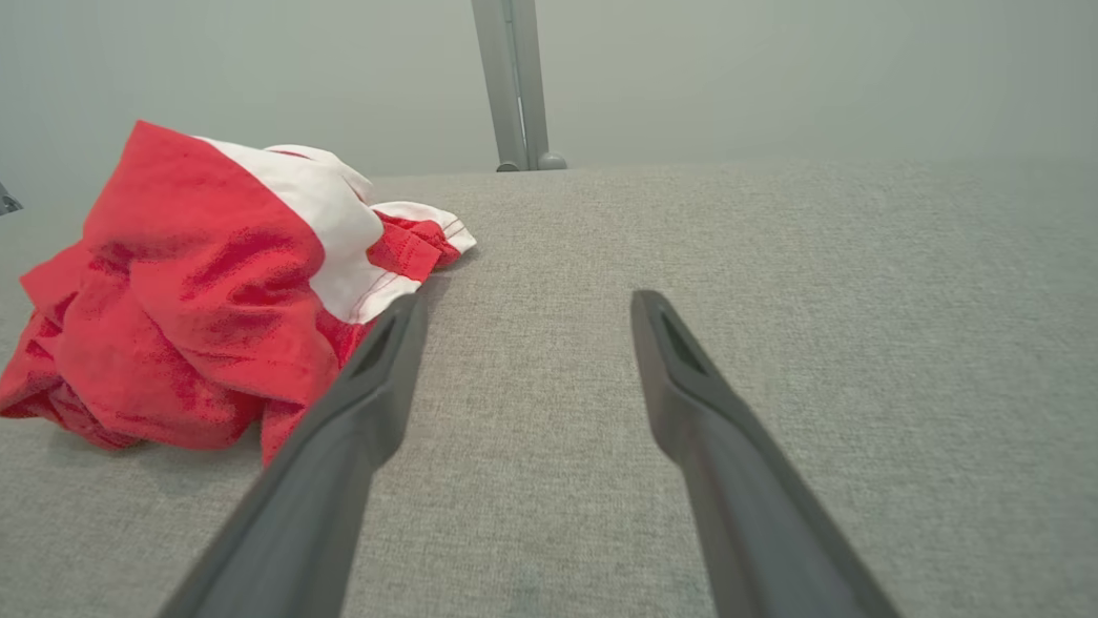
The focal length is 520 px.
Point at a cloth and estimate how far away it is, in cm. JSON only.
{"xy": [220, 290], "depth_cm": 17.9}
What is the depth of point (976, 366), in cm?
20.0
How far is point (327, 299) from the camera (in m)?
0.215
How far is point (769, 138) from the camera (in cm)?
64.7
